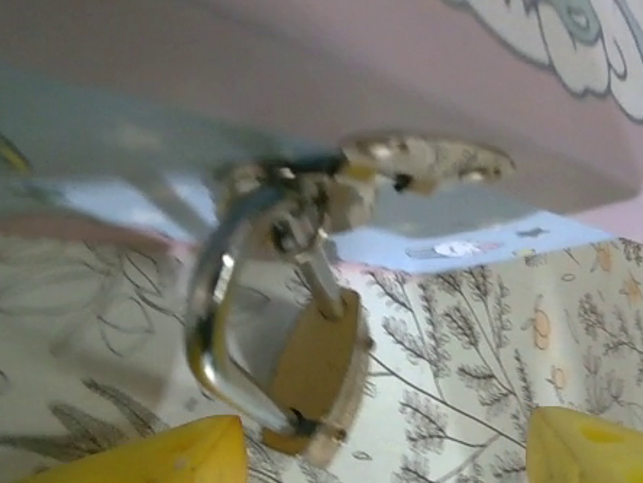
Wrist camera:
When the surface at (436,372) and the surface at (480,63) are compared by camera distance, the farther is the surface at (436,372).
The surface at (556,73) lies at a distance from the surface at (286,440) of about 7 cm.
The surface at (351,331) lies at roughly 10 cm from the camera.
distance from the surface at (530,437) to the surface at (636,19) is roughly 7 cm
Along the camera's viewing axis, the surface at (556,73) is 6 cm out.
Along the camera's viewing axis, the surface at (530,437) is 9 cm out.
From the lens, the surface at (286,440) is about 10 cm away.
Looking through the camera, the surface at (636,19) is about 8 cm away.
